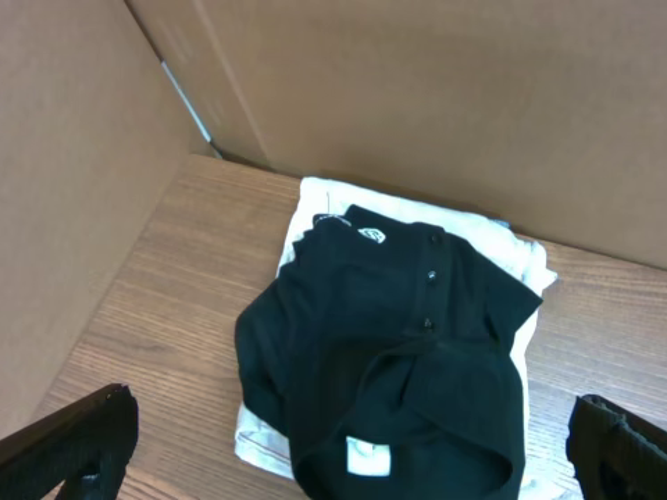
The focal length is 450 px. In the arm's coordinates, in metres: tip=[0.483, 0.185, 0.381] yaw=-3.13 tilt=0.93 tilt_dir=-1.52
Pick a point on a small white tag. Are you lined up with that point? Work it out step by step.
Small white tag: pixel (366, 456)
Going straight down, the gripper lands at: (373, 460)
Gap right in the picture ≈ -0.005 m
Gap up in the picture ≈ 0.003 m
Picture right, in the arm's axes = (cos(yaw), sin(yaw)) = (cos(-3.13), sin(-3.13)) = (-1.000, -0.012)
Picture up, in the arm's axes = (-sin(yaw), cos(yaw)) = (0.012, -1.000)
Move = gap right × picture right + gap up × picture up = -0.005 × (-1.000, -0.012) + 0.003 × (0.012, -1.000) = (0.005, -0.003) m
Target = tip + move = (0.483, 0.185) + (0.005, -0.003) = (0.488, 0.182) m
Distance to move = √(0.005² + (-0.003)²) = 0.006 m
Lined up (within 0.02 m)? 0.006 < 0.02, so yes
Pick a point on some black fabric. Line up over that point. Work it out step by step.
Black fabric: pixel (375, 332)
Going straight down, the gripper lands at: (373, 460)
Gap right in the picture ≈ 0.003 m
Gap up in the picture ≈ 0.089 m
Picture right, in the arm's axes = (cos(yaw), sin(yaw)) = (cos(-3.13), sin(-3.13)) = (-1.000, -0.012)
Picture up, in the arm's axes = (-sin(yaw), cos(yaw)) = (0.012, -1.000)
Move = gap right × picture right + gap up × picture up = 0.003 × (-1.000, -0.012) + 0.089 × (0.012, -1.000) = (-0.002, -0.089) m
Target = tip + move = (0.483, 0.185) + (-0.002, -0.089) = (0.481, 0.096) m
Distance to move = √((-0.002)² + (-0.089)²) = 0.089 m
Lined up before moving (within 0.02 m)? 0.089 ≥ 0.02, so no
